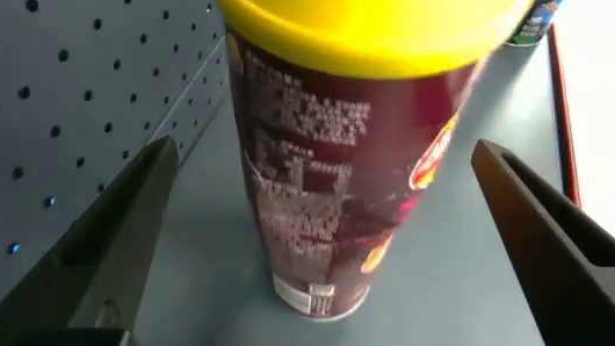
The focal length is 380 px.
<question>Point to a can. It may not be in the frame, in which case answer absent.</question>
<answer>(333, 185)</answer>
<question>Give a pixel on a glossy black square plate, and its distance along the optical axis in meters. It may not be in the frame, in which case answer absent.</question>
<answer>absent</answer>
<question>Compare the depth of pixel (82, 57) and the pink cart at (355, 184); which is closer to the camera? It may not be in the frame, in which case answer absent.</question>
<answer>absent</answer>
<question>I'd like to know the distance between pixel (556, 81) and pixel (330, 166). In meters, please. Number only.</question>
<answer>0.357</answer>
